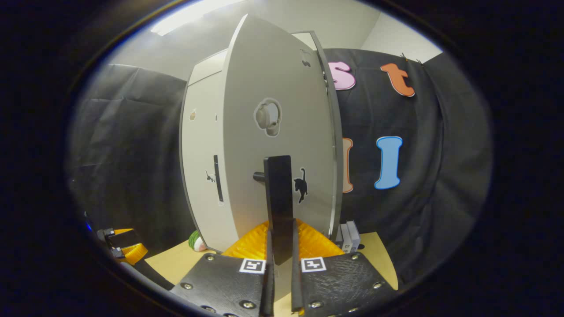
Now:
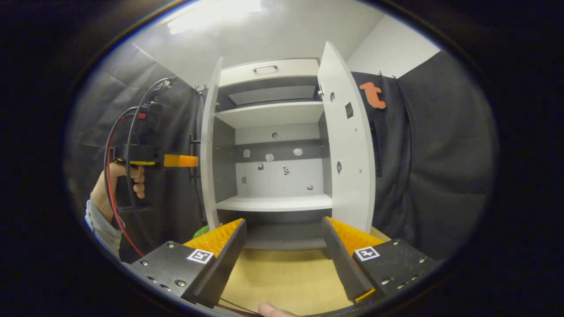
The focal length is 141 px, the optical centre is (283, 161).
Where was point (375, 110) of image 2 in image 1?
[401, 98]
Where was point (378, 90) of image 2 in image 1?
[404, 74]
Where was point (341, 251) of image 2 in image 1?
on the gripper
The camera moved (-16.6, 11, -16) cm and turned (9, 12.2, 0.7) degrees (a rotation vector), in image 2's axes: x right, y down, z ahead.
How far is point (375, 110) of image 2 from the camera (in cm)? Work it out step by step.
In image 1: (401, 98)
Lens distortion: too large to triangulate
Depth by eye ≈ 85.4 cm
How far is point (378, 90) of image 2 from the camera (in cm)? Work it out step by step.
In image 1: (404, 74)
Lens distortion: too large to triangulate
Depth by eye ≈ 84.8 cm
